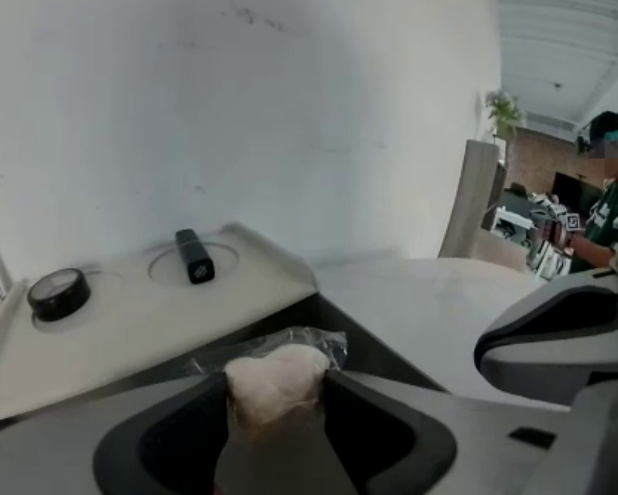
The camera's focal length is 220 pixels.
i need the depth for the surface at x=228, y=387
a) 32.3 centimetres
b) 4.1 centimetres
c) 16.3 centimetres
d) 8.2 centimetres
d) 8.2 centimetres
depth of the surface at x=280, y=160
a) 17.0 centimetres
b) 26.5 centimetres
b) 26.5 centimetres
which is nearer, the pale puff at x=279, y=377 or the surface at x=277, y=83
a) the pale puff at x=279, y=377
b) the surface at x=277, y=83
a) the pale puff at x=279, y=377
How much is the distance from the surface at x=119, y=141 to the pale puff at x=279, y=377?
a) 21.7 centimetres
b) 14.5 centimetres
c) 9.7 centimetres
a) 21.7 centimetres
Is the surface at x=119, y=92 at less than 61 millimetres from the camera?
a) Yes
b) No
b) No
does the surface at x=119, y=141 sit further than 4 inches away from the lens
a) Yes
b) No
a) Yes
